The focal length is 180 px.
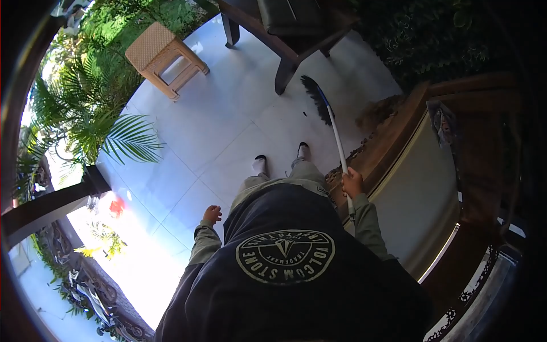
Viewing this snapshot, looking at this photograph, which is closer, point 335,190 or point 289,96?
point 335,190

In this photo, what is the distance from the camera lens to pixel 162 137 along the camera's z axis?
4.158ft

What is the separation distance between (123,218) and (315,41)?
7.582 feet

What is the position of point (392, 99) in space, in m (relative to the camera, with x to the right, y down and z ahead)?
(1.027, -0.613, 1.042)

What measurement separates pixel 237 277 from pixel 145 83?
1865 millimetres

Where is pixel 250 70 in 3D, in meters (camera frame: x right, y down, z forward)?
(-0.130, -0.851, 1.245)

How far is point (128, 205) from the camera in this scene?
1.396 m

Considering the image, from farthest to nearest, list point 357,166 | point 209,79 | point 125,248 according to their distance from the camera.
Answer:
point 125,248 > point 209,79 > point 357,166

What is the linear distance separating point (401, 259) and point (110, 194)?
8.404 feet

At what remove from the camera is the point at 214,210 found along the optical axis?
2.138ft

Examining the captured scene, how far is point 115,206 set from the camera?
126.5 cm

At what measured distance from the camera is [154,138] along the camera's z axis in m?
1.260

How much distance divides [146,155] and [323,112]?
1.466 meters

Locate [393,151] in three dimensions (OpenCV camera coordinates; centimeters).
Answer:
(64.2, -11.7, 70.2)

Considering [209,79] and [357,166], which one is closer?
[357,166]

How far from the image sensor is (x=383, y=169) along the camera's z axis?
0.703 metres

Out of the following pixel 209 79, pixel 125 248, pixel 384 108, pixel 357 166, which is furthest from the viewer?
pixel 125 248

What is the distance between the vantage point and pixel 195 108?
1.248 meters

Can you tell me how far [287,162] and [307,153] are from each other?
17.4 cm

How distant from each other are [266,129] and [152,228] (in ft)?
4.800

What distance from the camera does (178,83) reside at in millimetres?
1020

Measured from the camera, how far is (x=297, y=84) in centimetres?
119.1
